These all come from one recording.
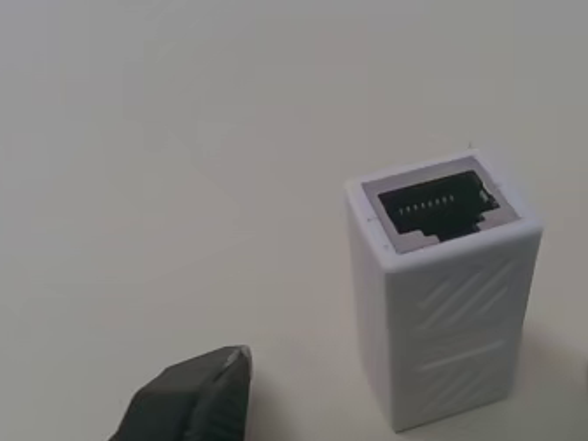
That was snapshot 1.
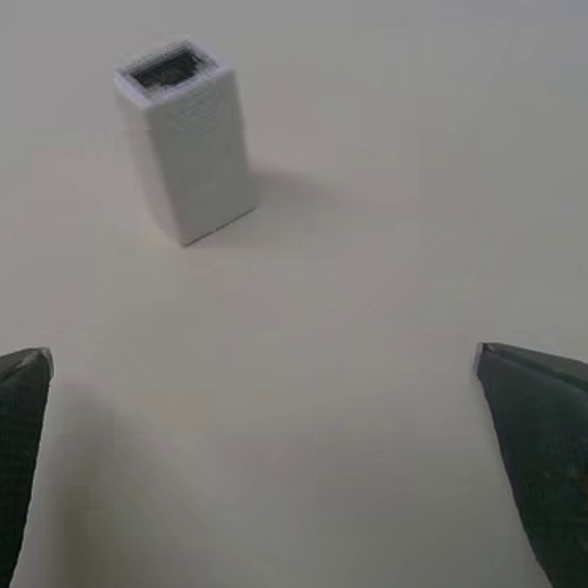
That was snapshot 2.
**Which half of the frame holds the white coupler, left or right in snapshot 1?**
Right.

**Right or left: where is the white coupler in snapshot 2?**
Left.

